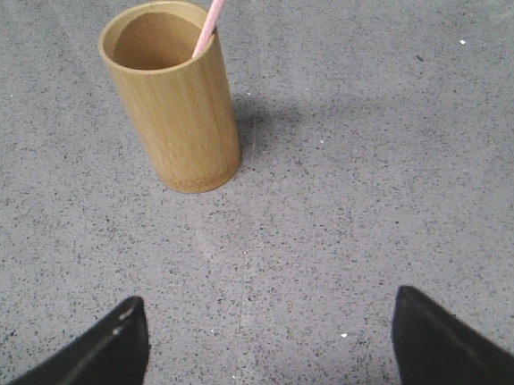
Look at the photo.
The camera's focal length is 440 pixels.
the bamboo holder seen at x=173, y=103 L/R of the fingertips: Left
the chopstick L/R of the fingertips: Left
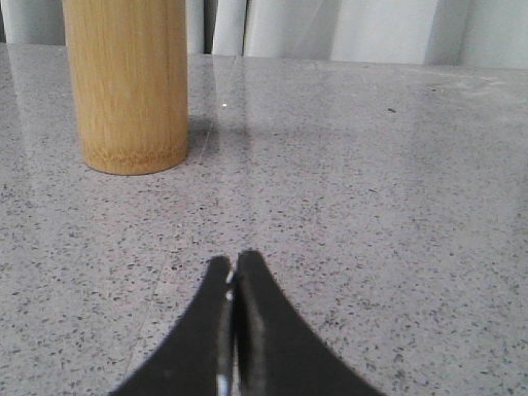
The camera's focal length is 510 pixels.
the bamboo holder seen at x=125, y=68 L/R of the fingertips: Left
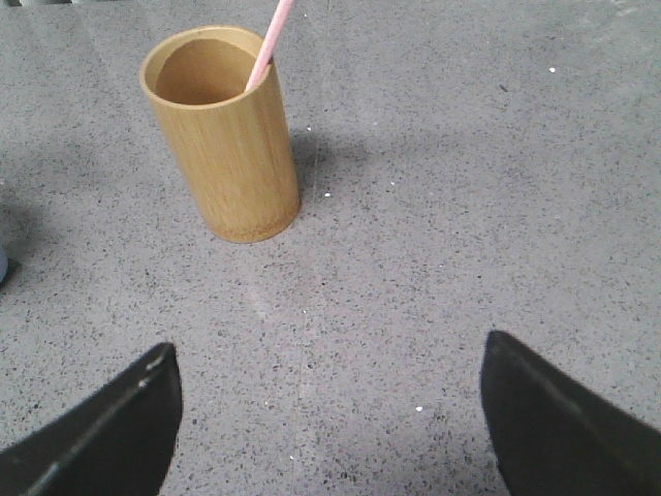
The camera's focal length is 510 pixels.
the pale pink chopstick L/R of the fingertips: Left
